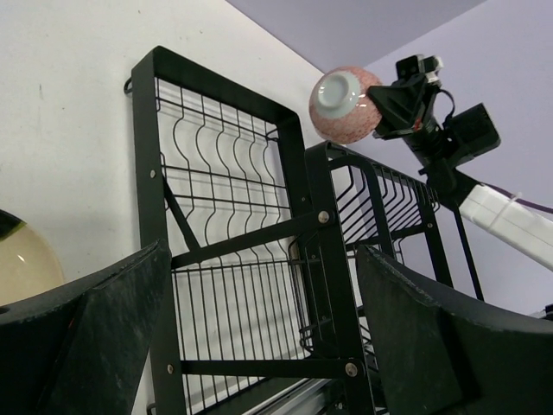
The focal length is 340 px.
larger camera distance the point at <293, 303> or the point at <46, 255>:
the point at <293, 303>
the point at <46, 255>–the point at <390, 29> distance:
86.6 centimeters
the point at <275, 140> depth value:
60.9 centimeters
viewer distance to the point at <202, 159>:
46.5 centimeters
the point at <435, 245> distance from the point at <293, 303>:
24.7 centimeters
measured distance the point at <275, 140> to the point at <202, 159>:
18.4 centimeters
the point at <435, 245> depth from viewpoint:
42.5 centimeters
